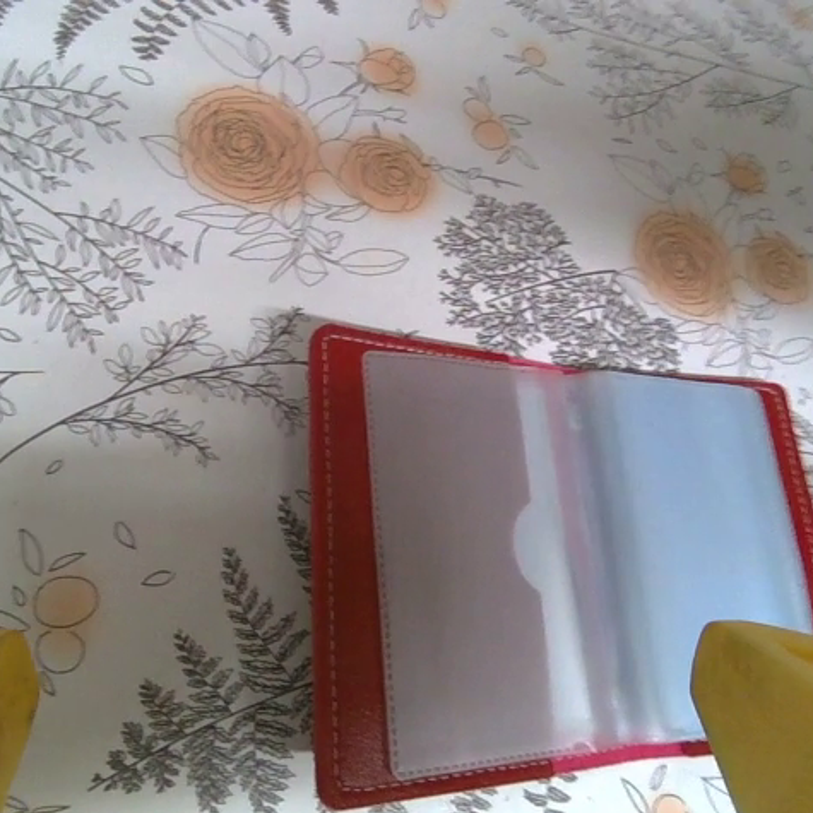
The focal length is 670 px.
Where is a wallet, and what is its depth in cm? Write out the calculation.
Position in the image: (534, 531)
Edges: (571, 368), (577, 768)
Size in pixels = √((577 - 571)² + (768 - 368)²) = 400 px
True size ≈ 10.2 cm
Depth = focal length · true size / size in pixels = 670 · 10.2 / 400 = 17.1 cm
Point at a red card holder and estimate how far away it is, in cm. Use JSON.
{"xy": [355, 774], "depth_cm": 13.3}
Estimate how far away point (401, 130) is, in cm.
20.6
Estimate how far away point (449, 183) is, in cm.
20.5
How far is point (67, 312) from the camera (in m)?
0.161
